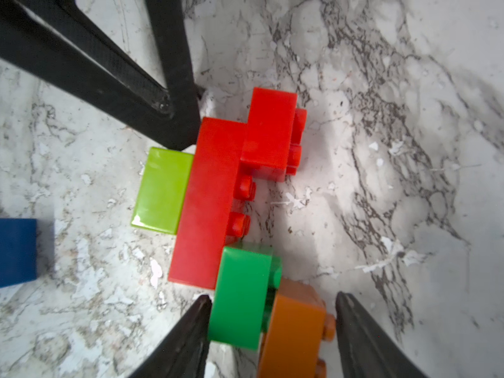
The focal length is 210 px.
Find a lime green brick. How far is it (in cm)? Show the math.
Position in the image: (157, 210)
Opposite edges: (140, 185), (184, 195)
Span in the image = √((184 − 140)² + (195 − 185)²) = 45 px
Real span ≈ 1.9 cm
Distance = focal length × real span / span in the image = 210 × 1.9 / 45 = 8.9 cm
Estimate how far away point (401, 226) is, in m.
0.110
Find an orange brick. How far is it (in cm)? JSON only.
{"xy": [302, 324], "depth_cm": 7.3}
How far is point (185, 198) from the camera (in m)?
0.086
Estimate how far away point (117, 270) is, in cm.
11.3
